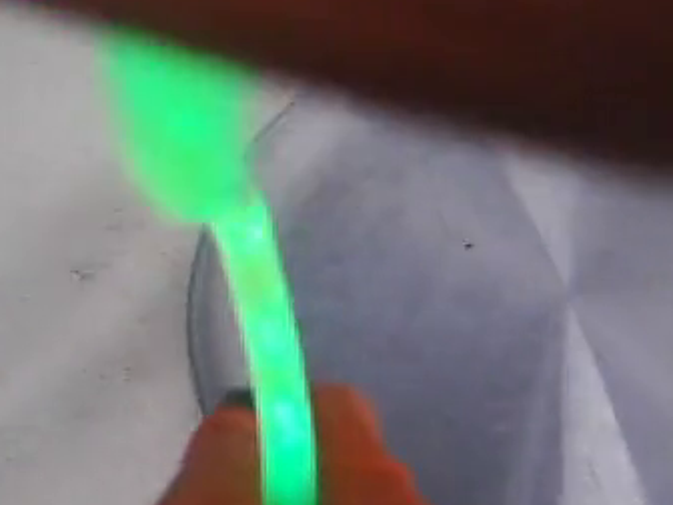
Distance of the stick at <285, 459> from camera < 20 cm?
Yep
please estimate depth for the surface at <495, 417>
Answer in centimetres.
Looks like 32.8 cm.
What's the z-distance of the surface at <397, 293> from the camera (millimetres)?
The surface at <397, 293> sits about 363 mm away.
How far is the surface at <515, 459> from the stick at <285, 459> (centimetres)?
That's roughly 23.7 cm.
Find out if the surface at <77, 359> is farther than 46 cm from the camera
Nope
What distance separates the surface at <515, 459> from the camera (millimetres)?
About 319 mm from the camera.
